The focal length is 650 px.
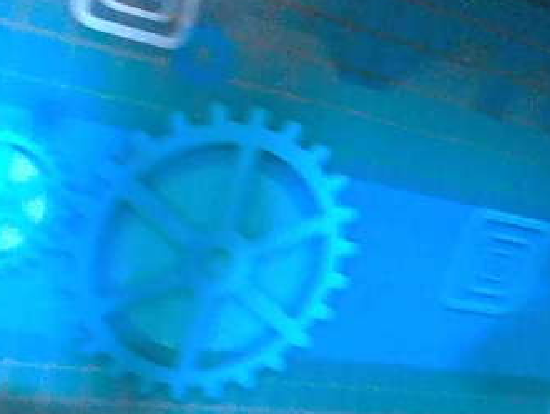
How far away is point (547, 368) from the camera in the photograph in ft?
2.71

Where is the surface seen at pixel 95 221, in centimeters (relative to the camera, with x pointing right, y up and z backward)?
(-15.1, -1.2, -53.1)

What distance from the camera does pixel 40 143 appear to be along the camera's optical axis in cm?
49.3

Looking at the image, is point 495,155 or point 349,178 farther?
point 495,155

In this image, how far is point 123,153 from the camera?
525mm

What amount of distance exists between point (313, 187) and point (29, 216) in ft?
0.84

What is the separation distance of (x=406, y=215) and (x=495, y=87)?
0.15 meters

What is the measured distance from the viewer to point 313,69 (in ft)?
1.88

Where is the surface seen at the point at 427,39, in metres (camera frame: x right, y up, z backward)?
(0.134, 0.149, -0.610)

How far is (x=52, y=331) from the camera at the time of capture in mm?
544

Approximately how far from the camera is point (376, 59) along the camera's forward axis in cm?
59.5

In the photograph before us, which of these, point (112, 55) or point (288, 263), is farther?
point (288, 263)

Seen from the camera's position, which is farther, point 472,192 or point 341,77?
point 472,192

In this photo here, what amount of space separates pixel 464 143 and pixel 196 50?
290mm

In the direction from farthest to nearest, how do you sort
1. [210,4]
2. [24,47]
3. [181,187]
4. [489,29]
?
[489,29] > [181,187] > [210,4] > [24,47]

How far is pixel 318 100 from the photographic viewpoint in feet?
1.91

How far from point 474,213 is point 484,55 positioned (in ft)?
0.52

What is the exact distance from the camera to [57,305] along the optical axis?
0.54 meters

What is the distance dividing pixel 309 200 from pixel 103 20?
0.802 ft

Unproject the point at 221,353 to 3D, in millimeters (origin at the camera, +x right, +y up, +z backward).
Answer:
(-53, -144, -626)

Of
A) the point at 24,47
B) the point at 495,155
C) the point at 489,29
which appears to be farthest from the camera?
the point at 495,155

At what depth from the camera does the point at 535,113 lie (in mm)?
690

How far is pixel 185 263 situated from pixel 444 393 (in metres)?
0.38
